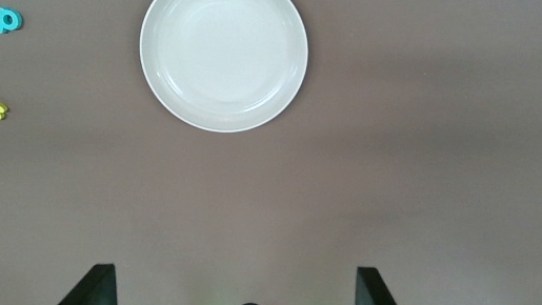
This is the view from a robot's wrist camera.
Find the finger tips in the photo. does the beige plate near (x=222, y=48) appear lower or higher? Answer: Higher.
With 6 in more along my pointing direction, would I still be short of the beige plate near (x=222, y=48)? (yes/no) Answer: Yes.
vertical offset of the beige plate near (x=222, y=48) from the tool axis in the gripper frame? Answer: 117 mm up.
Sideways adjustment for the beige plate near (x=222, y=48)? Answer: 40 mm to the left.
